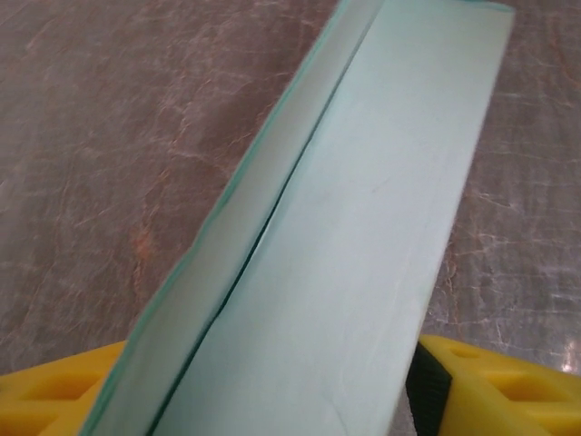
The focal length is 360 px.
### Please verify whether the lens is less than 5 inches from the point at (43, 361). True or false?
False.

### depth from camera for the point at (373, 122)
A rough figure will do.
About 3 inches.

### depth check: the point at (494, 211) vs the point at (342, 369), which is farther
The point at (494, 211).

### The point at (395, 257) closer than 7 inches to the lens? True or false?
True.

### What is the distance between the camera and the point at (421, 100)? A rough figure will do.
About 4 inches.

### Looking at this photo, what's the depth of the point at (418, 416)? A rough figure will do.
About 3 inches.

